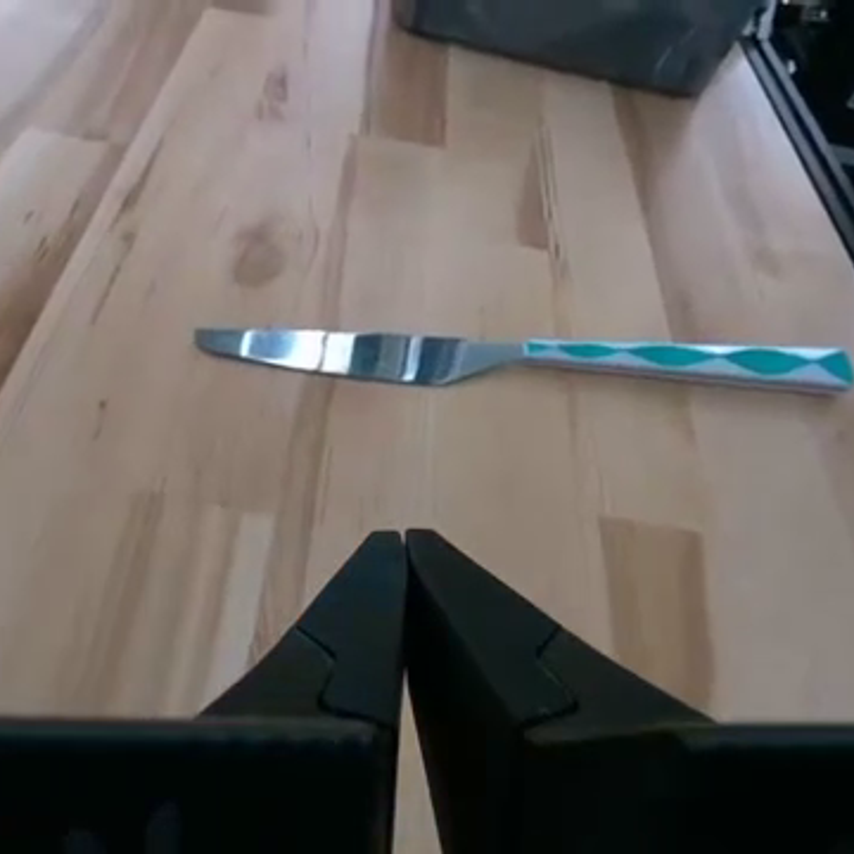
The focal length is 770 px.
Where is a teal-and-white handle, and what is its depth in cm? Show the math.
Position in the image: (800, 368)
Endpoints: (524, 355), (851, 372)
Size in pixels = sqrt((851 - 524)^2 + (372 - 355)^2) = 327 px
Physical size: about 11.9 cm
Depth = focal length * physical size / size in pixels = 770 * 11.9 / 327 = 28.0 cm
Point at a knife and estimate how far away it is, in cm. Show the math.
Position in the image: (411, 359)
Endpoints: (209, 352), (851, 374)
Size in pixels = sqrt((851 - 209)^2 + (374 - 352)^2) = 642 px
Physical size: about 22.6 cm
Depth = focal length * physical size / size in pixels = 770 * 22.6 / 642 = 27.1 cm
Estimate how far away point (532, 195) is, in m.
0.334
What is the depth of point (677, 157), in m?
0.371
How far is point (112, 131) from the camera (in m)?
0.323
